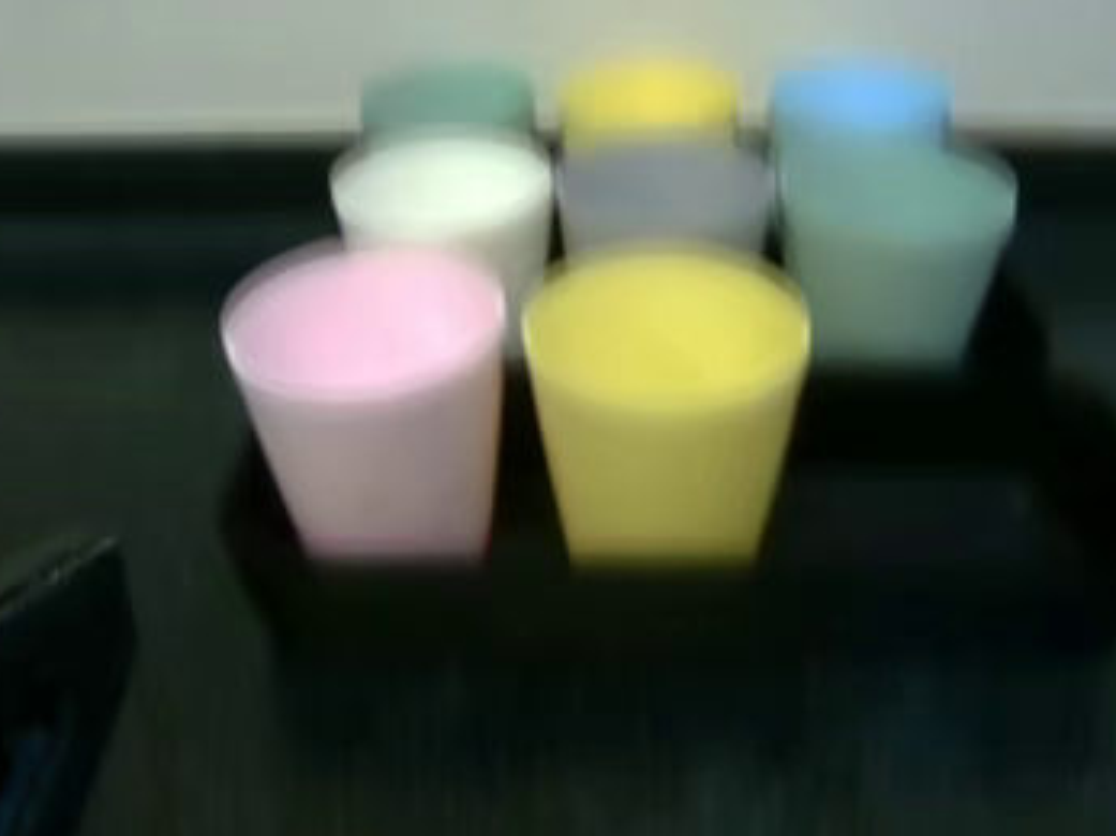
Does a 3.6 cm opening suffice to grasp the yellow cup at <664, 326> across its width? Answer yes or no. no
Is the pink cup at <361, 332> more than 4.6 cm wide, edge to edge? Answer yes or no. yes
